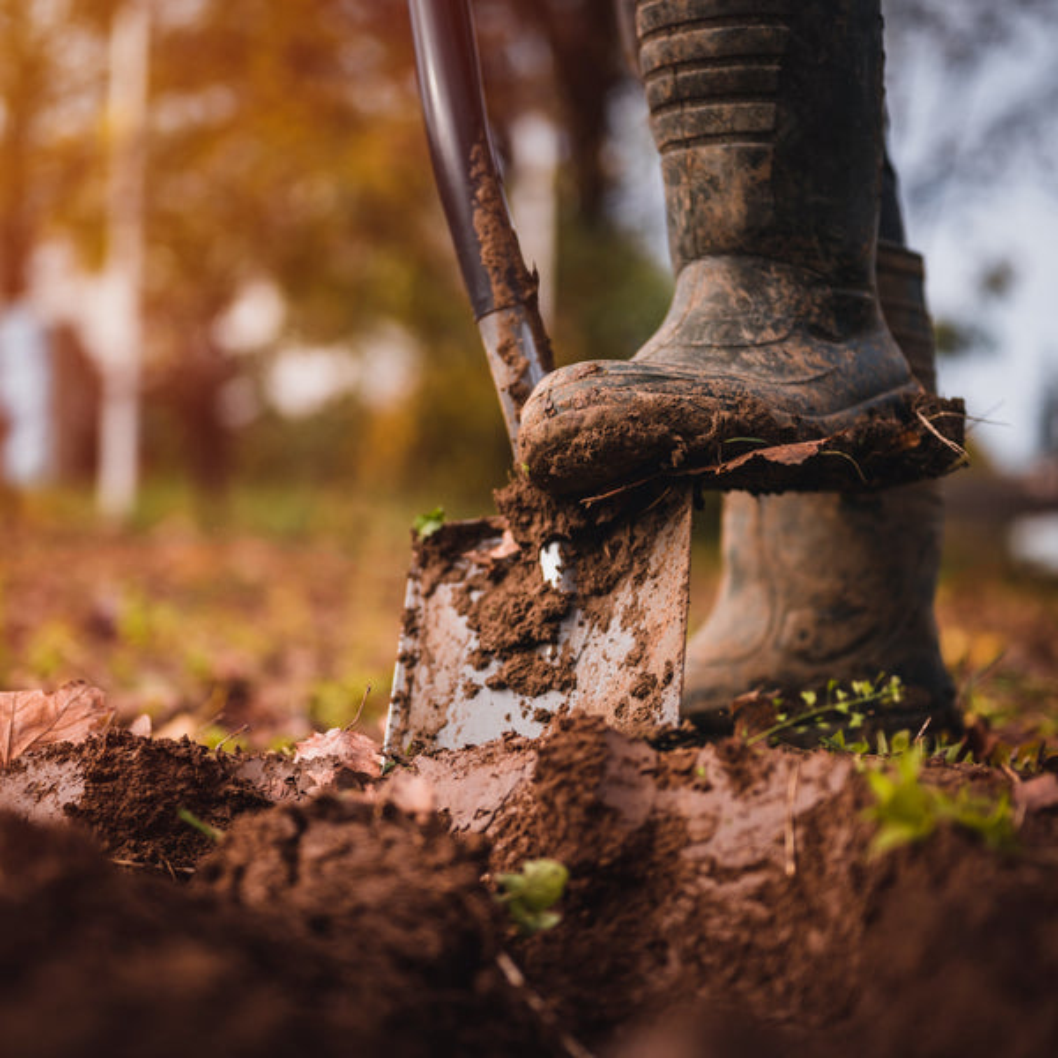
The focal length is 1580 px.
Judging by depth only, is the shovel blade @ (565, 662) nearer to the viewer than the green sprout @ (930, 806)? (Y/N)
N
What's the distance from my viewpoint to the spot at pixel (797, 549)? A rough figure will do.
Close to 1.30 metres.
Estimate how far the green sprout @ (930, 806) lies from the spot at pixel (473, 667) in the physical scene. A rough figure will do.
Roughly 0.40 metres in a straight line.
